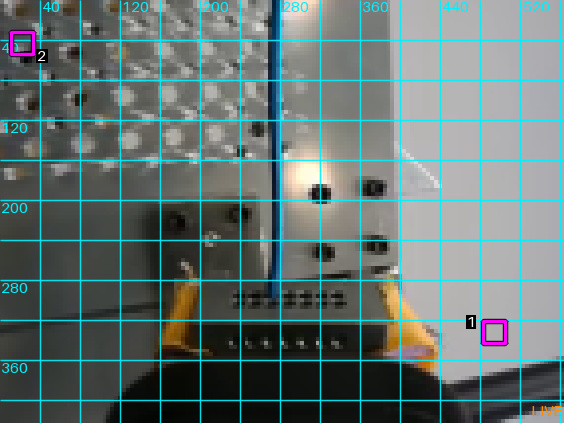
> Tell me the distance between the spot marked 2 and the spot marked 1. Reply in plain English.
Looks like 32.0 cm.
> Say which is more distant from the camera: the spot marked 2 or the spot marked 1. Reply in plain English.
Probably the spot marked 1.
